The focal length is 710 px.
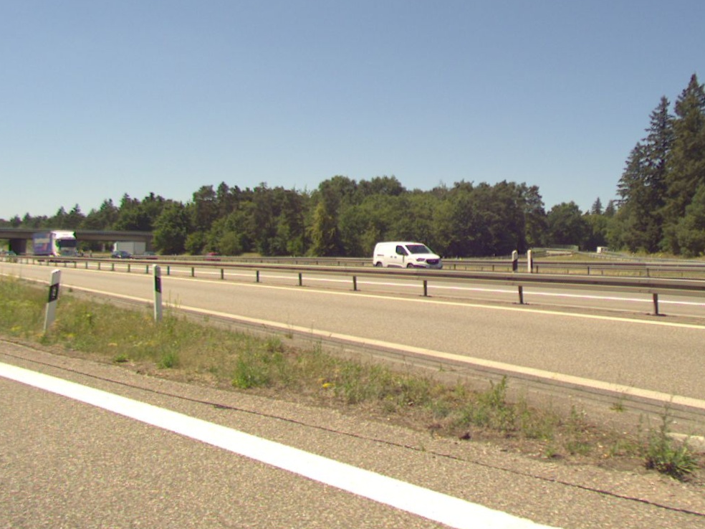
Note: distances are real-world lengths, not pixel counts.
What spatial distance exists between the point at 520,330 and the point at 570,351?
240 cm

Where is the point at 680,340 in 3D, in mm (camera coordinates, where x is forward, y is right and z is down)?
(10314, 4962, 1117)

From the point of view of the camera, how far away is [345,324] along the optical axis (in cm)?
1351

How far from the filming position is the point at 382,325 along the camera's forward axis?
13531 millimetres

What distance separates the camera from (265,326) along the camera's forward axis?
44.2 ft

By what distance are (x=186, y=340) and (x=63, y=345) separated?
188 cm

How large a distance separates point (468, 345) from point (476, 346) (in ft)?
0.99

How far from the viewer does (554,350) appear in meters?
9.47

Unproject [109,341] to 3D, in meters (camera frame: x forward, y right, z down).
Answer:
(10.66, -3.38, 1.05)

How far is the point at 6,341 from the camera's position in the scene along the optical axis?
1112 cm

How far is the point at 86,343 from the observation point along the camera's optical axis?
10.4 meters

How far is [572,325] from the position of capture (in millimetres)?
12581

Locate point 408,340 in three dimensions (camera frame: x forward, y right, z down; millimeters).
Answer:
(10892, 877, 1131)

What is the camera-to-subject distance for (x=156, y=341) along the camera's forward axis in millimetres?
10464

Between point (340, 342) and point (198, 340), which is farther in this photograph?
point (340, 342)

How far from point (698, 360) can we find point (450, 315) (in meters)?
6.97

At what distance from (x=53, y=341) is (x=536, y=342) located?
6923mm

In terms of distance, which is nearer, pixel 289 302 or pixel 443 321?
pixel 443 321

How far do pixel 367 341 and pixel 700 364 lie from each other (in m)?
4.77

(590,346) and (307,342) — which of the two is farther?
(307,342)

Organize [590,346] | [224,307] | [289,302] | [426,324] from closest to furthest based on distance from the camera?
1. [590,346]
2. [426,324]
3. [224,307]
4. [289,302]

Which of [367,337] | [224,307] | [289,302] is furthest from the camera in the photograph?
[289,302]

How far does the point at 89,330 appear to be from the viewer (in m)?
11.0
